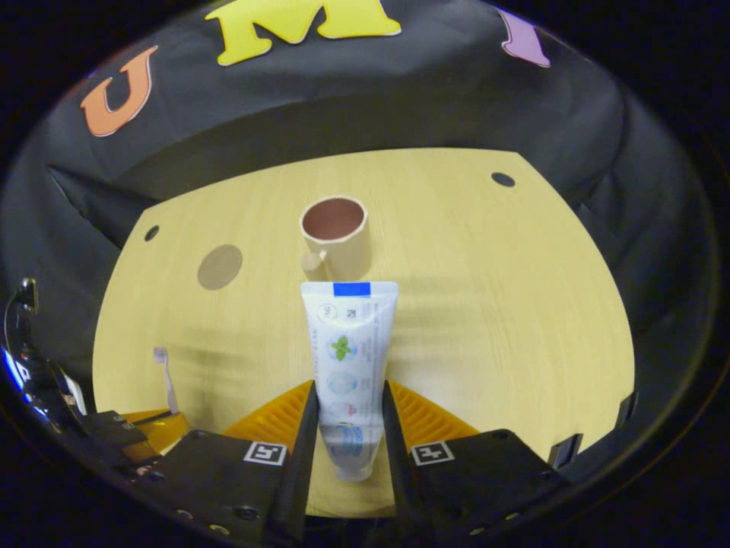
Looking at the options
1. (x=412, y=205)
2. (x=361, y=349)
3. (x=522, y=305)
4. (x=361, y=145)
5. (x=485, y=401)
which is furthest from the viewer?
(x=361, y=145)

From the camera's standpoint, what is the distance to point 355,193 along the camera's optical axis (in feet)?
1.470

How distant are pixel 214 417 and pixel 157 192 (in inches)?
27.74

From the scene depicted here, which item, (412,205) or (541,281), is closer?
(541,281)

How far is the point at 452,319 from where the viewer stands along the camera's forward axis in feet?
0.940

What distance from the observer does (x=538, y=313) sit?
276 millimetres

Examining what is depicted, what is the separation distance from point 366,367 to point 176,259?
467 millimetres

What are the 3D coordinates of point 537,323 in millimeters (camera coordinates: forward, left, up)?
(268, -237, -73)

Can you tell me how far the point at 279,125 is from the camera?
422 mm

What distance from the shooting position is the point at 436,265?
33.7 centimetres

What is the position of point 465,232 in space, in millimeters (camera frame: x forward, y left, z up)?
(372, -164, 77)

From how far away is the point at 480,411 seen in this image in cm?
21.4

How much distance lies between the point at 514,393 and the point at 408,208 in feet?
1.185

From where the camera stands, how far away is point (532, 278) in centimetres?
31.0

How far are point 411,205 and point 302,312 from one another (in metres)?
0.279

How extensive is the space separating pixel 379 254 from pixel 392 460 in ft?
1.008

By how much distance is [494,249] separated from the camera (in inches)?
13.68

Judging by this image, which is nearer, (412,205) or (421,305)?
(421,305)

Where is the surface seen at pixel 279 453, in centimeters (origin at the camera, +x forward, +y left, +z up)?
(5.9, 2.8, -7.0)

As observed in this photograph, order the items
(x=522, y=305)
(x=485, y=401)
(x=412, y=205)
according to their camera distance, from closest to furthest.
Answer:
(x=485, y=401) → (x=522, y=305) → (x=412, y=205)

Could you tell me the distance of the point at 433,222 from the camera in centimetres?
39.0

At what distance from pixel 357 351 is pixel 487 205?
422 mm

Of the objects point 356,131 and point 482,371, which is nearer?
point 482,371
